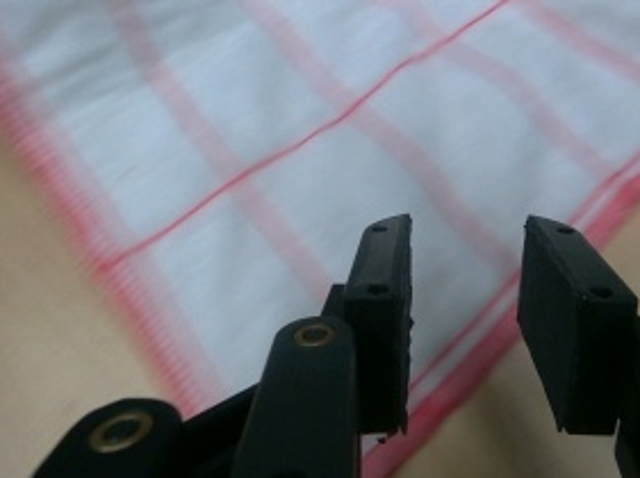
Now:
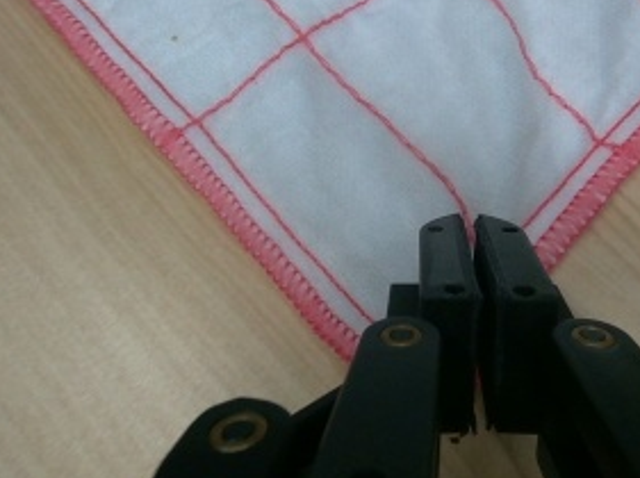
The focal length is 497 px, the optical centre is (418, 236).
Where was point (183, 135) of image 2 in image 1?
moved
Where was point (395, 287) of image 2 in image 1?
on the gripper
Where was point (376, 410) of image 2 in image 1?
on the gripper
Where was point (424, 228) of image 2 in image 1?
on the gripper
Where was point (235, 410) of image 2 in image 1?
on the gripper
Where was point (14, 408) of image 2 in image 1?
out of view
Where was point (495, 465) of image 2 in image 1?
moved
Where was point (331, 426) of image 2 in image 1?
on the gripper
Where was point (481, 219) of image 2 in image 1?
on the gripper
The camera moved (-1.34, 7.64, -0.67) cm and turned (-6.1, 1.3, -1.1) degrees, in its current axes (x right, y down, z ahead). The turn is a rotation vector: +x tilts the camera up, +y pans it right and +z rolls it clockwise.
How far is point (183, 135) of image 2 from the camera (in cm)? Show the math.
Same point in image 1: it moved, so can't triangulate
Depth by eye: about 12.5 cm
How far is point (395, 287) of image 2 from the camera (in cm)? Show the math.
Same point in image 1: it moves with the camera, so can't triangulate
Depth by eye: about 8.9 cm
